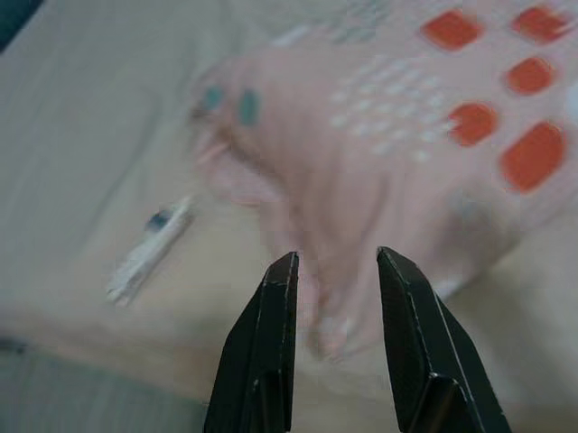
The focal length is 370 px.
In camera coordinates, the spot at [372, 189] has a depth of 0.30m.
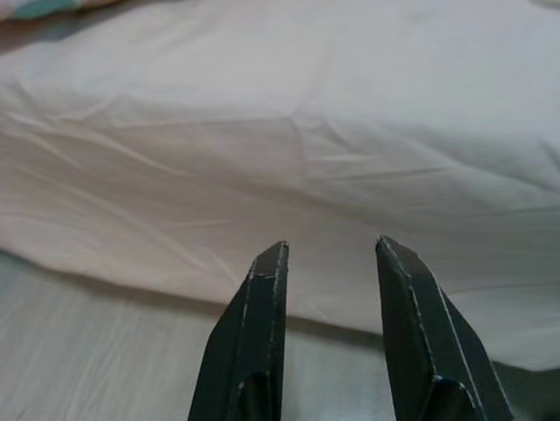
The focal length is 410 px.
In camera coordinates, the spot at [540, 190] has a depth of 0.23m.
